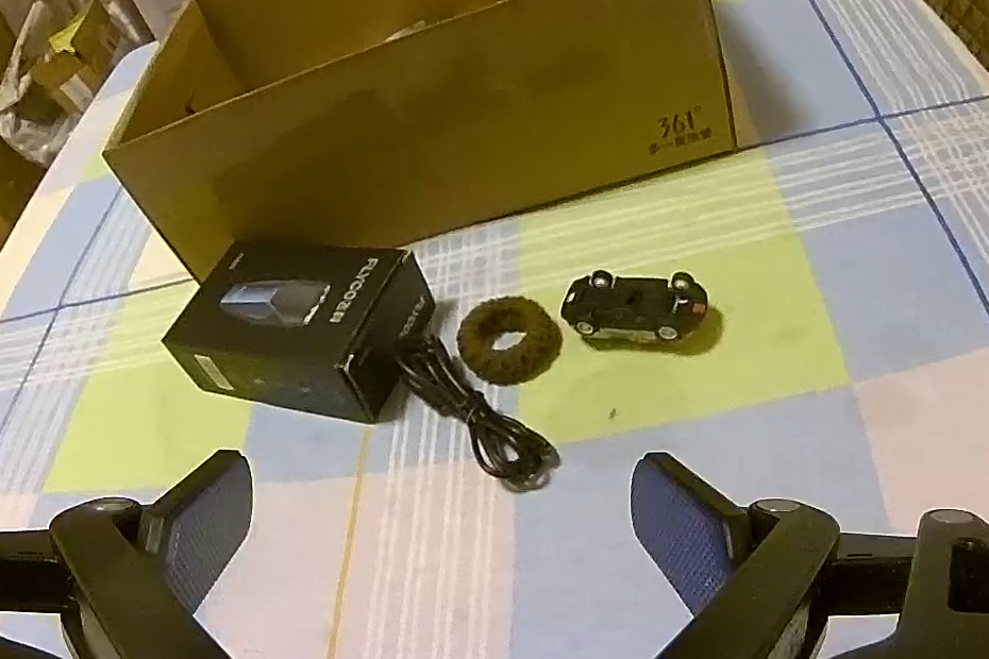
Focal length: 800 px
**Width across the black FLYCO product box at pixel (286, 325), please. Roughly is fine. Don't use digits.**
Nine centimetres

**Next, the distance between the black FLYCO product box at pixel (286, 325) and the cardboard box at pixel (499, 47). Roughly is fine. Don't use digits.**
Seventeen centimetres

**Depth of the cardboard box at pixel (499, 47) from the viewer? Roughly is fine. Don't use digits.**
Thirty-eight centimetres

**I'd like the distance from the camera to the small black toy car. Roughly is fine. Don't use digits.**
Thirty-five centimetres

